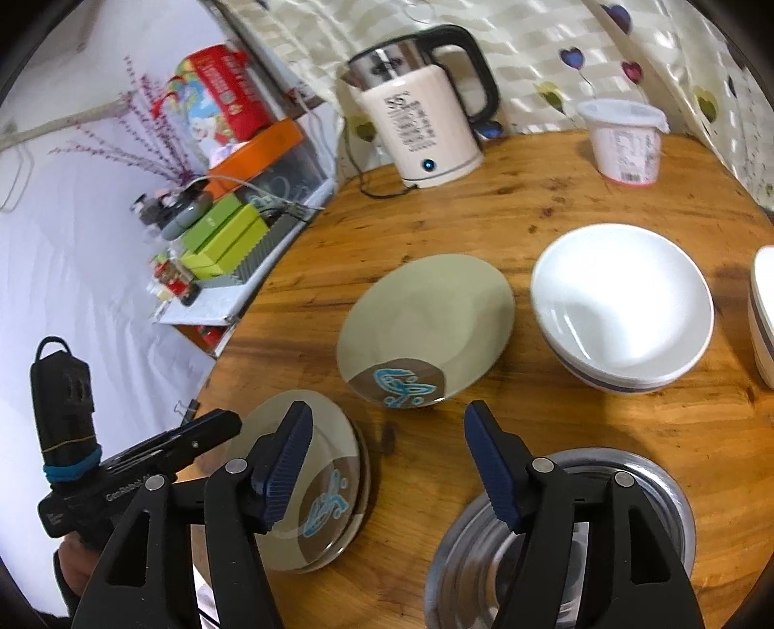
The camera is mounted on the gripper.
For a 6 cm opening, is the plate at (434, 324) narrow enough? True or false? False
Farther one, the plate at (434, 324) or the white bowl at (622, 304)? The plate
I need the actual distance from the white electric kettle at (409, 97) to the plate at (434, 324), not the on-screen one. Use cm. 31.5 cm
